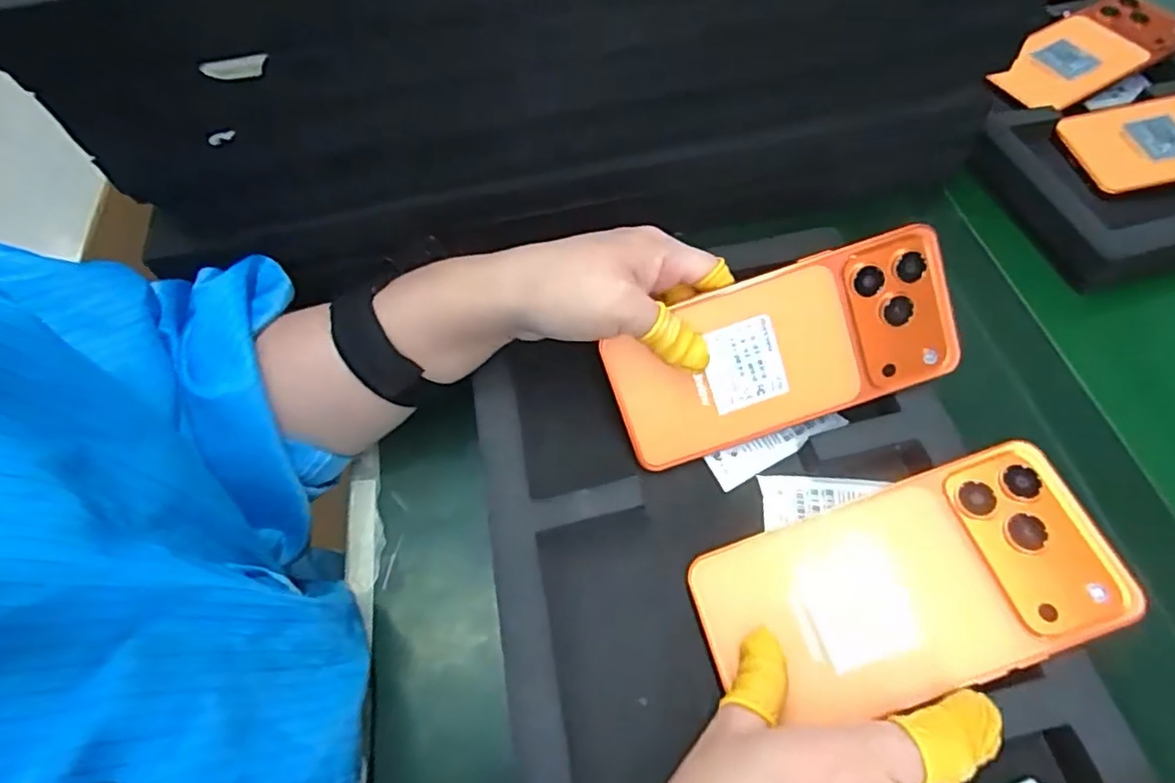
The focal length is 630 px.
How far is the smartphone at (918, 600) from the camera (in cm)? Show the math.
Edge pixels: (714, 669), (1095, 527)
Physical span parallel to the image plane ≈ 16.6 cm
Span in the image = √((1095 - 714)² + (669 - 527)²) = 407 px
Distance = focal length · physical span / span in the image = 630 · 16.6 / 407 = 25.7 cm
